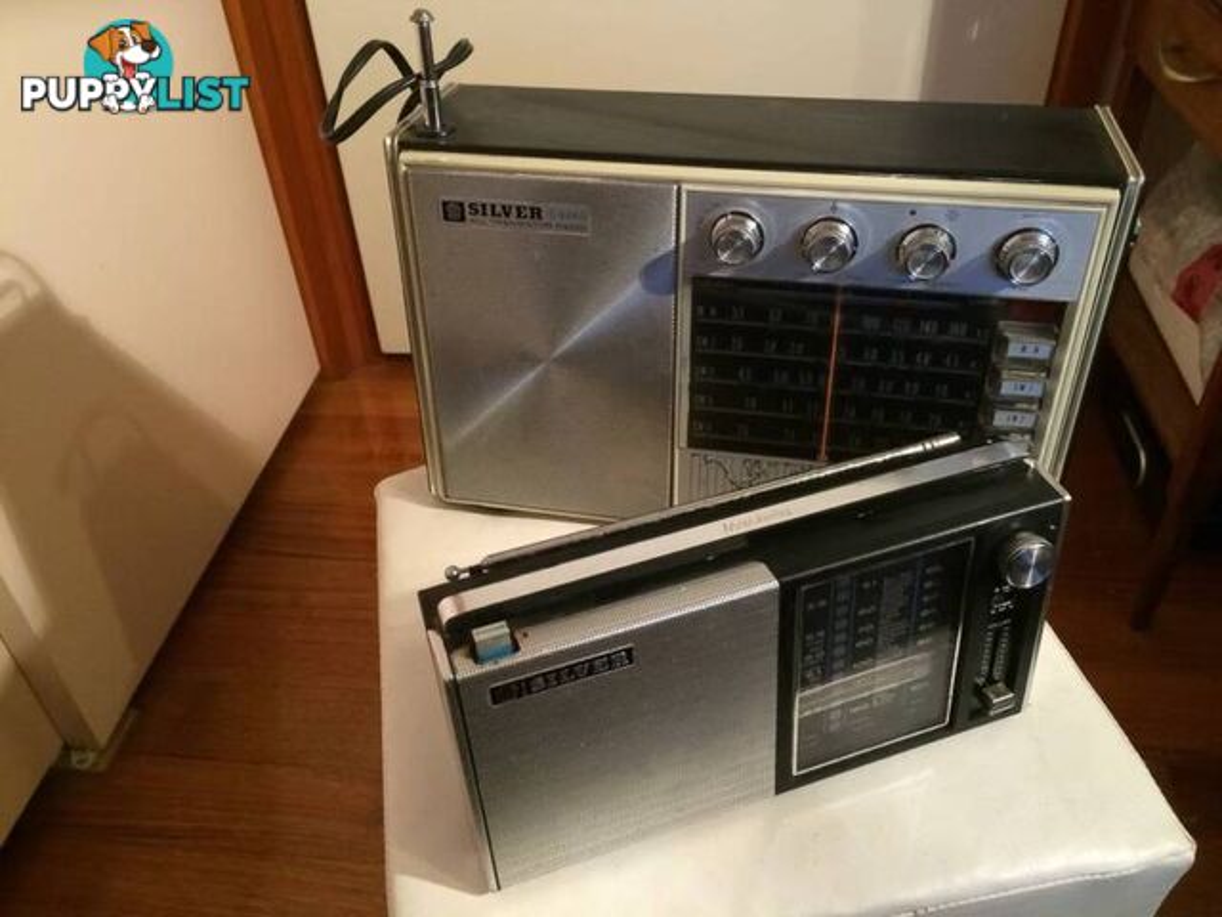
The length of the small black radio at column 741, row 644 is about 9.4 inches.
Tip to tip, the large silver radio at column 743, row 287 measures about 12.0 inches.
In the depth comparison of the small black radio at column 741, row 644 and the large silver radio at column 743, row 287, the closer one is the small black radio.
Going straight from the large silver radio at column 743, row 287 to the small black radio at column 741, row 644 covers 6.7 inches.
